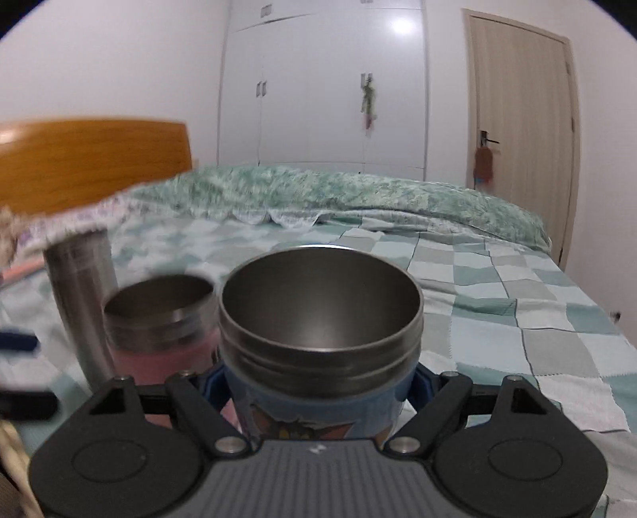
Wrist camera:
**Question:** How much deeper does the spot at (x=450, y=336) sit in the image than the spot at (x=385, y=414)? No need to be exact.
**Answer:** 24 cm

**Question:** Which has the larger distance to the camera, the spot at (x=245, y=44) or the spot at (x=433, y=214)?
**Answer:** The spot at (x=245, y=44)

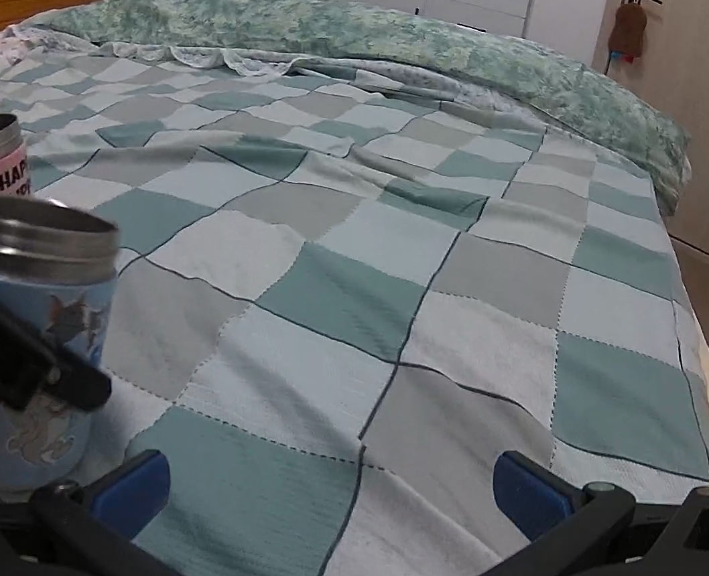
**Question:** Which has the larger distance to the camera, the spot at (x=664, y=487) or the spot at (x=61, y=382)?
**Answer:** The spot at (x=664, y=487)

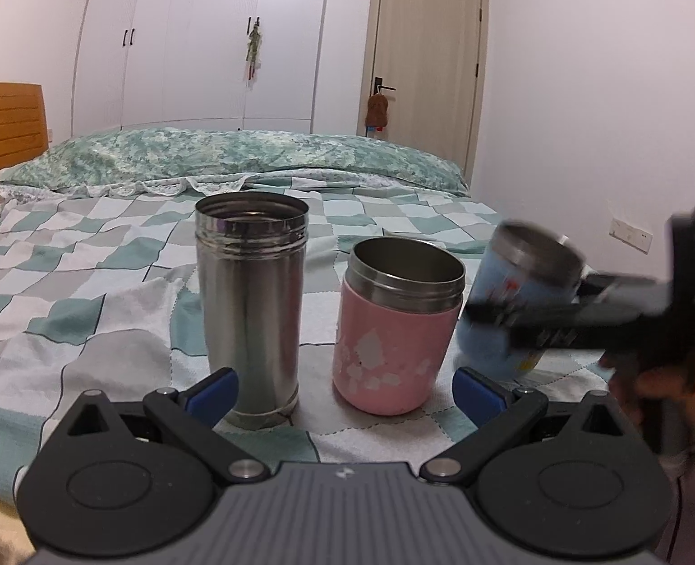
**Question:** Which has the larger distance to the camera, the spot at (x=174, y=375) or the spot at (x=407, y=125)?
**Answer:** The spot at (x=407, y=125)

